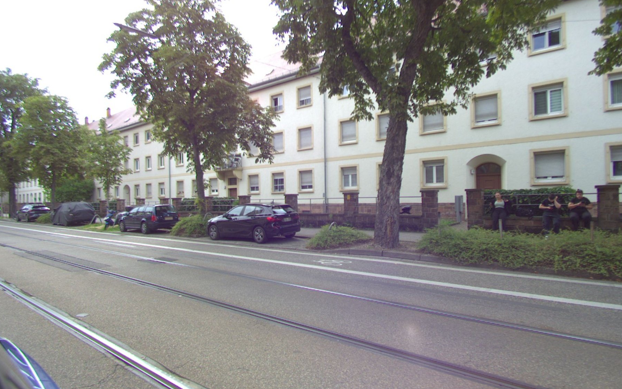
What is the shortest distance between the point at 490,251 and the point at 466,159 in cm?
1162

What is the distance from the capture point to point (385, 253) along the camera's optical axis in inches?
360

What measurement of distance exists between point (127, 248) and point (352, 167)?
1421 centimetres

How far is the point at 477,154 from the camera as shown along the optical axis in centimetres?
1799

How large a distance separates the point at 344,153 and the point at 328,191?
274 centimetres

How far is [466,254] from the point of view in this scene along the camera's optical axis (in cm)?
811

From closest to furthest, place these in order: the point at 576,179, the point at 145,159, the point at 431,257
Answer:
1. the point at 431,257
2. the point at 576,179
3. the point at 145,159

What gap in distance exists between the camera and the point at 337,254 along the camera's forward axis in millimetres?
10038

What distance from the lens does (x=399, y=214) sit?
986cm

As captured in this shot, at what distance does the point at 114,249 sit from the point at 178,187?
80.6 ft

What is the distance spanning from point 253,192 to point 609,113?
879 inches

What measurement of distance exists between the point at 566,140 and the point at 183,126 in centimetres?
1749

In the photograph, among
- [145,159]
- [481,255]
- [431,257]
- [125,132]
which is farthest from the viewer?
[125,132]

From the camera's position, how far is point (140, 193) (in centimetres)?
3969

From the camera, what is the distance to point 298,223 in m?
13.1

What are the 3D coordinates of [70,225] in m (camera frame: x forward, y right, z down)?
(23.94, -16.82, 2.07)

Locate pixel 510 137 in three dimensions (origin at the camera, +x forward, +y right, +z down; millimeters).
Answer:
(17108, 9720, -2709)

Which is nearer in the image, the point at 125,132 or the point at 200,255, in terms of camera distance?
the point at 200,255

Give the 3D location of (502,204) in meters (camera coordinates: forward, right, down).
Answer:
(11.99, 6.56, 0.34)

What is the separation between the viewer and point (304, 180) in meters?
25.1

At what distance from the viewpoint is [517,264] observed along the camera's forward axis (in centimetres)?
742

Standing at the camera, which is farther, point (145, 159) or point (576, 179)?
point (145, 159)

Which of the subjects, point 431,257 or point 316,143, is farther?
point 316,143
